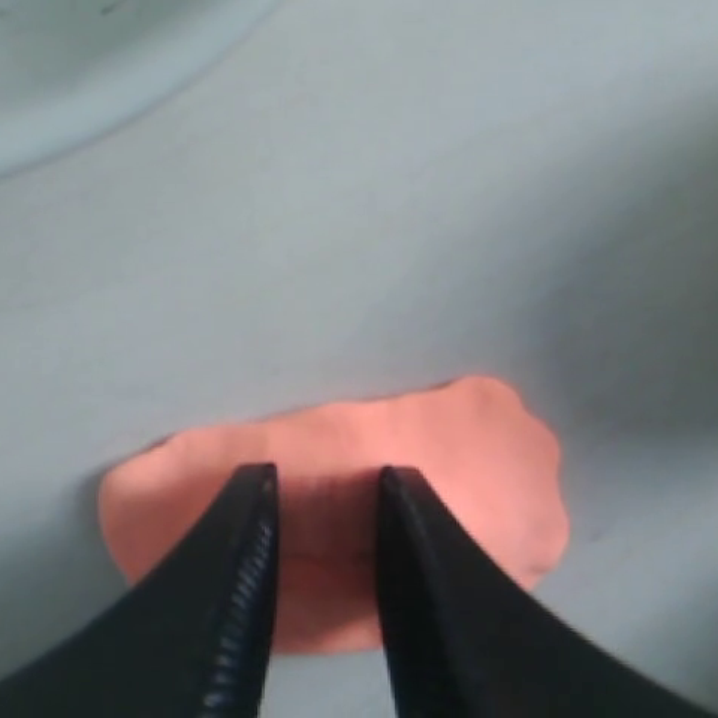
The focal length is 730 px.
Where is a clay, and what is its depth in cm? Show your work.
Pixel: (468, 433)
Edges: (315, 409), (360, 648)
Size in the image = sqrt((360 - 315)**2 + (648 - 409)**2) = 243 px
True size ~ 4.0 cm
Depth = focal length * true size / size in the image = 730 * 4.0 / 243 = 12.0 cm
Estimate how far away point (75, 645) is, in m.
0.068
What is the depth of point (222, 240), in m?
0.118
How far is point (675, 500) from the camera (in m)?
0.133
